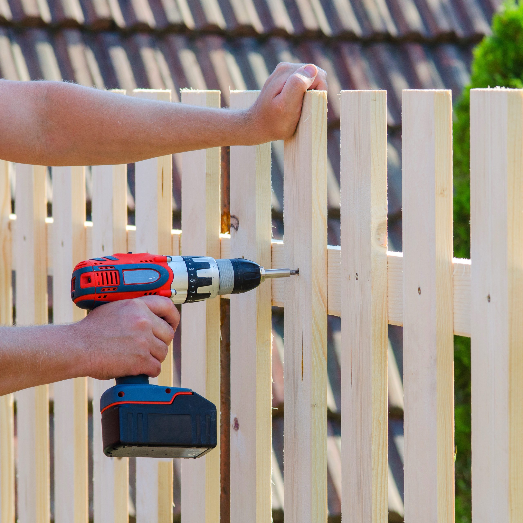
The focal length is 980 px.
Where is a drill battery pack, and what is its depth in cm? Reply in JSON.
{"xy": [156, 420], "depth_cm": 117.5}
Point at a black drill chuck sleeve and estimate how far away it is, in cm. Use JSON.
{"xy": [245, 275], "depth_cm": 123.2}
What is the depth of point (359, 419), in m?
1.17
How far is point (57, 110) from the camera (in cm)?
135.2
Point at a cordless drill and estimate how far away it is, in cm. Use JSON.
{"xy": [135, 395], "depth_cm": 117.8}
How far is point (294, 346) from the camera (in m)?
1.25
